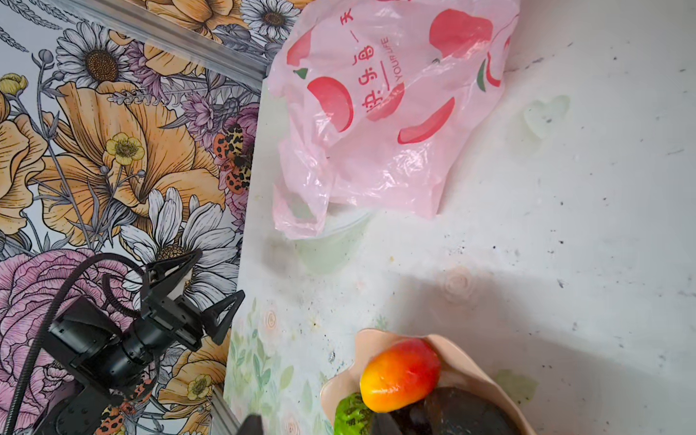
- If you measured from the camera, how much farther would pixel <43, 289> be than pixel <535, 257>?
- 25.9 cm
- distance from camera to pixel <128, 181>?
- 63.0 cm
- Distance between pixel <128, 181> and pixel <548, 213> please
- 70.5 cm
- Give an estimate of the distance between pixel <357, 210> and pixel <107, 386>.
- 39.8 cm
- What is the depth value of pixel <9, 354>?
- 51.5 cm
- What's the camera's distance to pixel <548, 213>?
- 28.6 cm
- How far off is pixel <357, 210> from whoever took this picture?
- 45.6 cm
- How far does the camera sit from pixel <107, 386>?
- 38.4 cm
